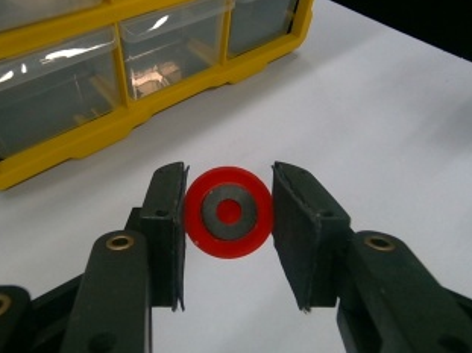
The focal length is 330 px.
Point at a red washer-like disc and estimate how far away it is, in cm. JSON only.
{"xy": [226, 174], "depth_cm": 9.1}
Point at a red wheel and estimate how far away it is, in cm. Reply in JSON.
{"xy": [228, 200], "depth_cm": 9.1}
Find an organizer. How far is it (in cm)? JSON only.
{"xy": [32, 70], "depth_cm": 21.8}
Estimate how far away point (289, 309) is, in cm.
22.3
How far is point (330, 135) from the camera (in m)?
0.334
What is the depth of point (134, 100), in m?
0.312
